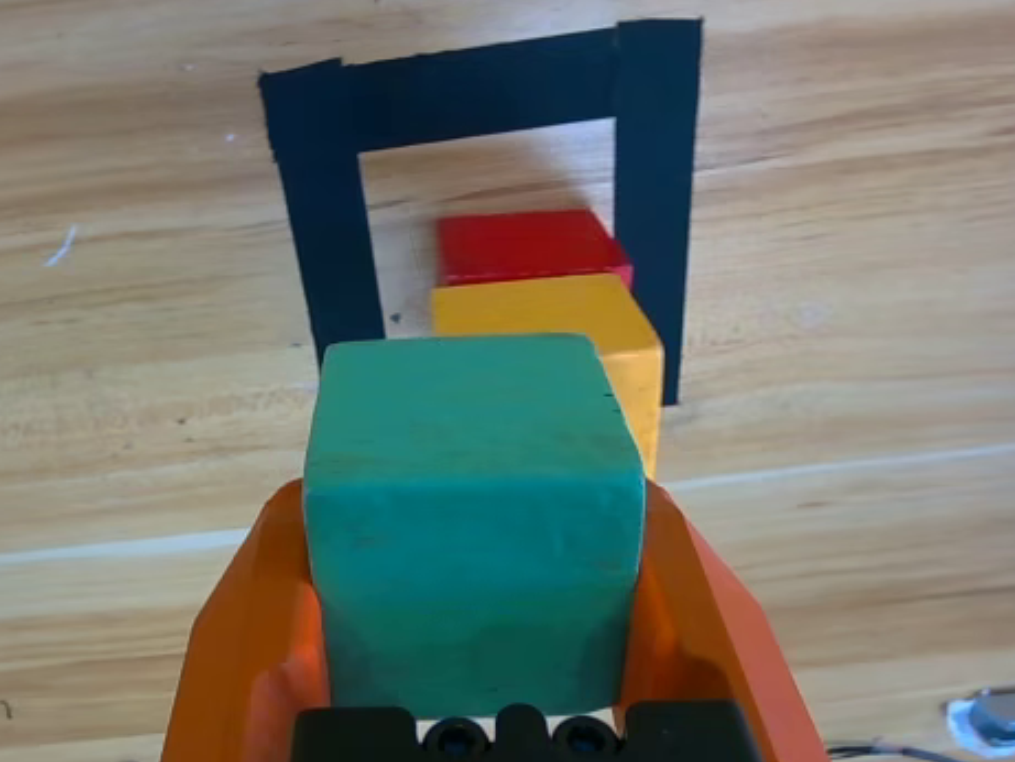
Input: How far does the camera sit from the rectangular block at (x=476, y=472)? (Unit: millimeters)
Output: 103 millimeters from the camera.
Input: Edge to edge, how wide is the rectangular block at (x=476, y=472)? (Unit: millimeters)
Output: I'd estimate 41 millimeters.
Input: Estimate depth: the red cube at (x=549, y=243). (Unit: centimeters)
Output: The camera is 20.1 centimeters from the red cube at (x=549, y=243).
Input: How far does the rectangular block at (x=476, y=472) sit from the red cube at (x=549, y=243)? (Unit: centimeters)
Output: 11.3 centimeters or so.
